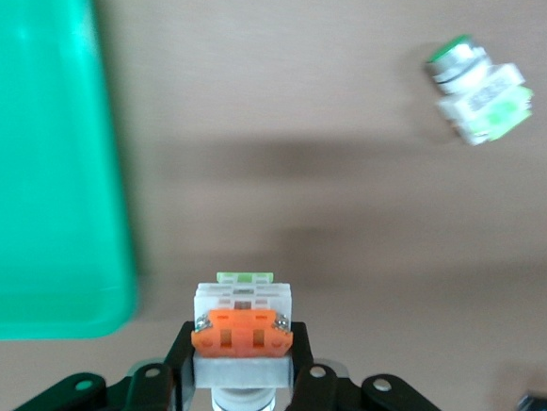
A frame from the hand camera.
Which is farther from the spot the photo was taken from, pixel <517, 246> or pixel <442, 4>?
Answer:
Pixel <517, 246> is deeper.
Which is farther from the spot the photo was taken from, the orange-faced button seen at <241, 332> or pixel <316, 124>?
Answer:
Pixel <316, 124> is deeper.
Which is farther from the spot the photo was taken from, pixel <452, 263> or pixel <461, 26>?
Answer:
Pixel <452, 263> is deeper.
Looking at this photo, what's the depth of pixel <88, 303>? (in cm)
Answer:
Roughly 27.5 centimetres.
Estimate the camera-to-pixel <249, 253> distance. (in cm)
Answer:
Roughly 27.5 centimetres from the viewpoint.
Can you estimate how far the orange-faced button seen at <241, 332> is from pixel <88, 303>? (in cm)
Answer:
Approximately 19.6 centimetres.
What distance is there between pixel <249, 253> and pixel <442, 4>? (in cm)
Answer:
Roughly 20.8 centimetres in a straight line.
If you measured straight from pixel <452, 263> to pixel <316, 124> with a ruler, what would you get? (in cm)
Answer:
approx 14.8 centimetres
